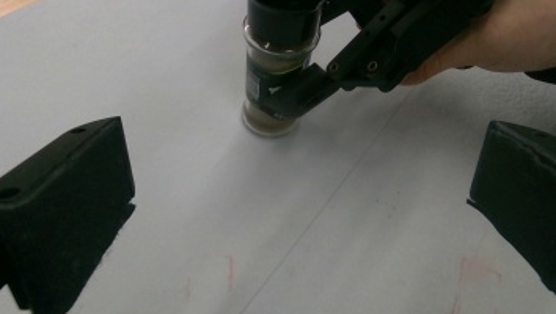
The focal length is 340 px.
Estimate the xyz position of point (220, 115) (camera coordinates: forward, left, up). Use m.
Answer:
(0.247, 0.041, 0.030)

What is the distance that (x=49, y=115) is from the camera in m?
0.23

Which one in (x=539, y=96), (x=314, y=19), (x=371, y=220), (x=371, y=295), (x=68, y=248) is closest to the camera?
(x=68, y=248)

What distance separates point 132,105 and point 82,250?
19.4cm

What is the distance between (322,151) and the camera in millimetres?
238

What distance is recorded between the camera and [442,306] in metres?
0.19

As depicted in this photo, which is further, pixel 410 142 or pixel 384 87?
pixel 410 142

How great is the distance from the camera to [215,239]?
0.650ft

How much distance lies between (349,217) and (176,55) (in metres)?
0.18

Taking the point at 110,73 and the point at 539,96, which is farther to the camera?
the point at 539,96

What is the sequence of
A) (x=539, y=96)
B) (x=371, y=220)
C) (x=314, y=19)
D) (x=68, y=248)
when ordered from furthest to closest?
(x=539, y=96)
(x=371, y=220)
(x=314, y=19)
(x=68, y=248)

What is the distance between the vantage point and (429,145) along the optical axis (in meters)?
0.25

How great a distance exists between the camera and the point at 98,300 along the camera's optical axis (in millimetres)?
175

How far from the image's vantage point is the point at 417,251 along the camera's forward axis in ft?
0.67

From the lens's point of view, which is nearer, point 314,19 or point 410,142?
point 314,19

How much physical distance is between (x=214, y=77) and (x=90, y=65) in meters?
0.09

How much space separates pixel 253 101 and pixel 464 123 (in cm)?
16.9

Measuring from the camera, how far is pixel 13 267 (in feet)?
0.19

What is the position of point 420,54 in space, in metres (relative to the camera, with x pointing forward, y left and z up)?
(0.166, -0.070, 0.050)

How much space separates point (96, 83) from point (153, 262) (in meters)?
0.14

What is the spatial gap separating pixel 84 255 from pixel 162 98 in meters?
0.20

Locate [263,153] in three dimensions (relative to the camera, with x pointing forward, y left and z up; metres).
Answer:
(0.233, 0.010, 0.003)

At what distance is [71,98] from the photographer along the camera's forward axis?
0.795 feet
